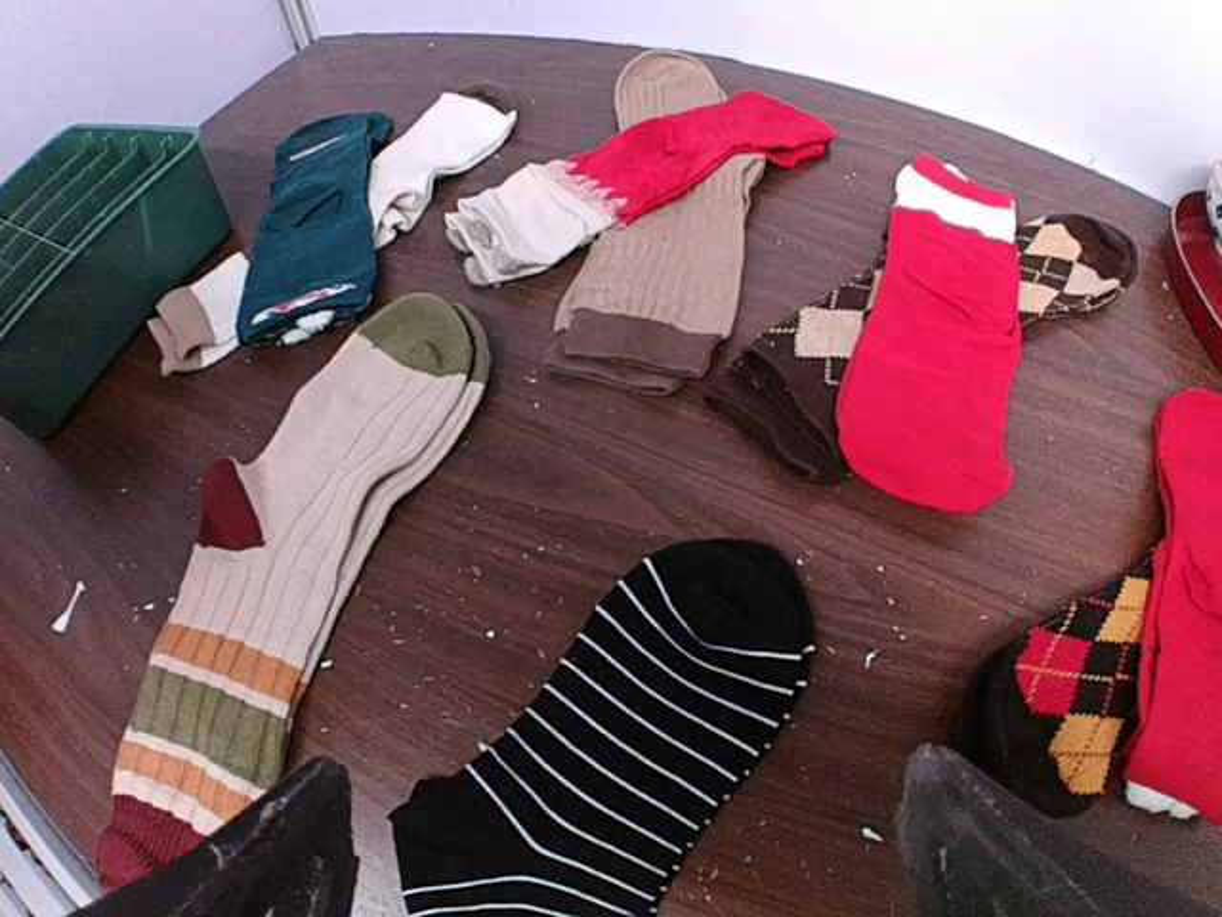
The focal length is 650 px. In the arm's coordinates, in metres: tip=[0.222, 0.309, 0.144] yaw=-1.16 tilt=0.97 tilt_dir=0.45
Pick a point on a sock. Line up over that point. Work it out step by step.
Sock: pixel (579, 812)
Going straight down, the gripper lands at: (652, 812)
Error right in the picture: about -0.026 m
Error up in the picture: about 0.000 m
Picture right, in the arm's axes = (cos(yaw), sin(yaw)) = (cos(-1.16), sin(-1.16)) = (0.399, -0.917)
Picture up, in the arm's axes = (-sin(yaw), cos(yaw)) = (0.917, 0.399)
Move = error right * picture right + error up * picture up = -0.026 * (0.399, -0.917) + 0.000 * (0.917, 0.399) = (-0.010, 0.024) m
New position = tip + move = (0.222, 0.309) + (-0.010, 0.024) = (0.212, 0.333) m
Distance to move = sqrt((-0.010)^2 + 0.024^2) = 0.026 m
Lined up to begin with (within 0.02 m)? 0.026 >= 0.02, so no
